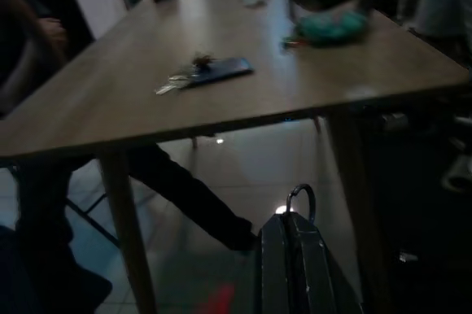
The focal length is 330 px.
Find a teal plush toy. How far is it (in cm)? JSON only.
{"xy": [321, 28], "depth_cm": 47.3}
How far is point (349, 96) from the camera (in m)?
0.349
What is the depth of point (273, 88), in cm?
39.4
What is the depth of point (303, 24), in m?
0.498
